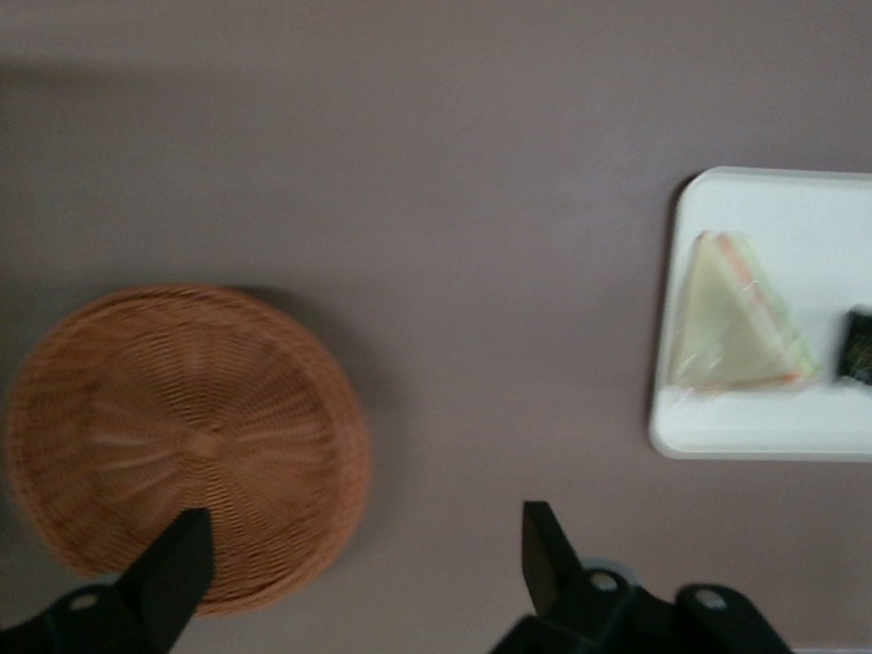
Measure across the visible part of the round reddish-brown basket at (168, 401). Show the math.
Real span ≈ 28.9 cm
Edge pixels: (16, 384), (364, 502)
Span in pixels = √((364 − 16)² + (502 − 384)²) = 367 px
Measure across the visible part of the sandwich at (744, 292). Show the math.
Real span ≈ 14.5 cm
Edge pixels: (744, 236), (744, 388)
Span in pixels = 388 − 236 = 152 px
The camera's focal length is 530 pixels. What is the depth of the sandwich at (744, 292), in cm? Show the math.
Distance from the camera = focal length × real span ÷ span in pixels = 530 × 14.5 ÷ 152 = 50.6 cm
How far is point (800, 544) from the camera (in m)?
0.541
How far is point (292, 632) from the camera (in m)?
0.528
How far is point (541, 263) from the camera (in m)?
0.474
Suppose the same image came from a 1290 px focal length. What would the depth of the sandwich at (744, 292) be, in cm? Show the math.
Distance from the camera = focal length × real span ÷ span in pixels = 1290 × 14.5 ÷ 152 = 123.1 cm
